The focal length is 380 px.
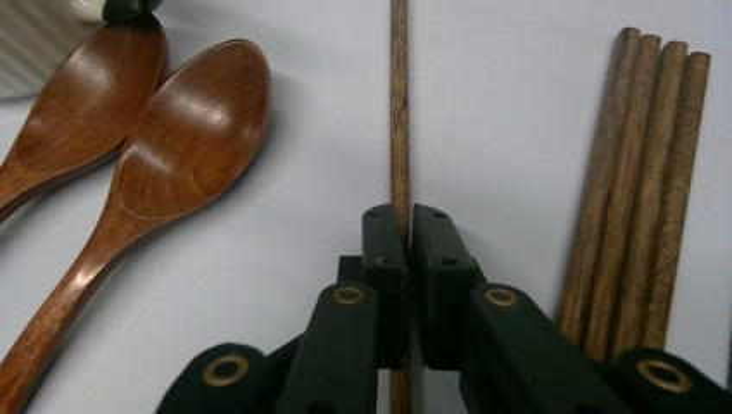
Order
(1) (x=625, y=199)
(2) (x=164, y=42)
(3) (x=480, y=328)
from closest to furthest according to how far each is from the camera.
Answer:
(3) (x=480, y=328) → (1) (x=625, y=199) → (2) (x=164, y=42)

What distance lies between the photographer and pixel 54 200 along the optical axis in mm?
128

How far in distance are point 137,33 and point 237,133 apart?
55 millimetres

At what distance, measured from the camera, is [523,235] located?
0.381ft

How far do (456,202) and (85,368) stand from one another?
0.12 metres

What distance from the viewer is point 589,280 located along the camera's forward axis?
0.11 meters

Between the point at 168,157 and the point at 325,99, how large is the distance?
5.8 cm

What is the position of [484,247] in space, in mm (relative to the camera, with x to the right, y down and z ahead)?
(36, 13, 115)

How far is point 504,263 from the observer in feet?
0.37

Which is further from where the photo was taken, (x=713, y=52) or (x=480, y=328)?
(x=713, y=52)

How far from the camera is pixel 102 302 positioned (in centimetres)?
11.4

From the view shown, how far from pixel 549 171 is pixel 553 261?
0.100 feet

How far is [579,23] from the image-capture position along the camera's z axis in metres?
0.15

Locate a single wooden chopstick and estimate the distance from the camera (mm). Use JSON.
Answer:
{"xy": [397, 104], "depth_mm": 135}

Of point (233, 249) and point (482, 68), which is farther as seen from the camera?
point (482, 68)

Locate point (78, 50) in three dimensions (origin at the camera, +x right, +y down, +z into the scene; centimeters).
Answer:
(-10.4, -5.6, 13.4)

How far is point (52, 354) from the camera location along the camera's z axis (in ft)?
0.34

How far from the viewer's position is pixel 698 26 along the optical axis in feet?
0.47
